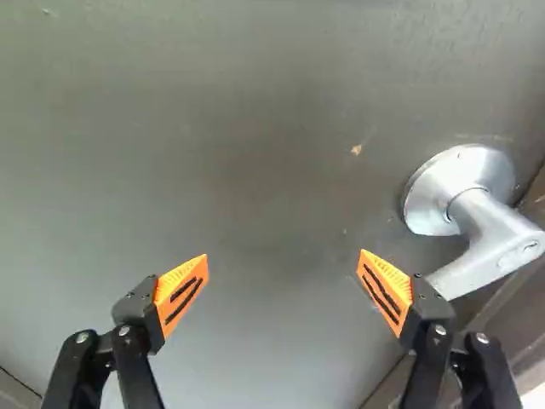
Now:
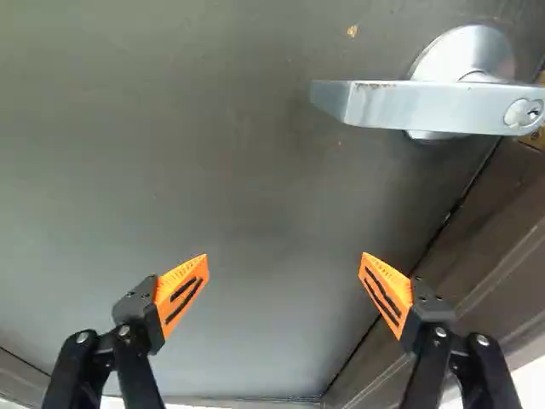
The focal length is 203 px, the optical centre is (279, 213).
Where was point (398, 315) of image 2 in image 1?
on the gripper
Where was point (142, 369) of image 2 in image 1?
on the gripper
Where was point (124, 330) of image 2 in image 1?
on the gripper
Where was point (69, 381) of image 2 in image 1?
on the gripper
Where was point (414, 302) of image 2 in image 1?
on the gripper
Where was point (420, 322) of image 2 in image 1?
on the gripper
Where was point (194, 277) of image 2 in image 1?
on the gripper
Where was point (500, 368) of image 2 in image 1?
on the gripper
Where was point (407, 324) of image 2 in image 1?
on the gripper
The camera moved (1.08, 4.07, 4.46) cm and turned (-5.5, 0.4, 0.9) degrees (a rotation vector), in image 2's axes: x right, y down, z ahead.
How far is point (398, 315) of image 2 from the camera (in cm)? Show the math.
In image 1: it moves with the camera, so can't triangulate
Depth ≈ 12.5 cm
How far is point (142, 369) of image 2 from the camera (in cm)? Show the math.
In image 1: it moves with the camera, so can't triangulate
Depth ≈ 8.7 cm
